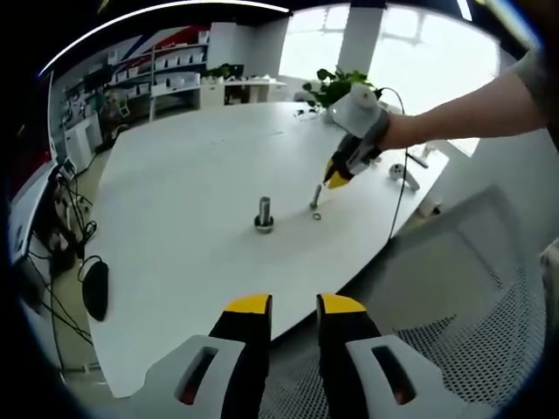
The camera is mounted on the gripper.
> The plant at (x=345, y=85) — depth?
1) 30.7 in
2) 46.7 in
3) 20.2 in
1
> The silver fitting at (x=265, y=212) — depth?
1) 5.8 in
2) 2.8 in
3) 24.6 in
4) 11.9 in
4
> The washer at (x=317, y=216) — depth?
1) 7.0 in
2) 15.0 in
2
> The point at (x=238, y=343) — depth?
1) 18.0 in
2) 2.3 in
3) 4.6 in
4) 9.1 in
2
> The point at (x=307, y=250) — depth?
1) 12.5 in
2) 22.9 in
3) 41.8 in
1
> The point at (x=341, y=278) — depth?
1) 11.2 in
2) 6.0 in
1
